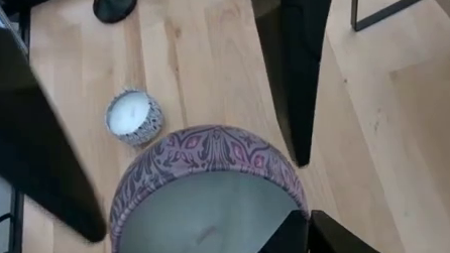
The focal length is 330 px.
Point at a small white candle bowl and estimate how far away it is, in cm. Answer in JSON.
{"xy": [133, 113], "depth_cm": 36.8}
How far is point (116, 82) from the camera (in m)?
0.435
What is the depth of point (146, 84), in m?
0.422
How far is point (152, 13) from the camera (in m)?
0.458
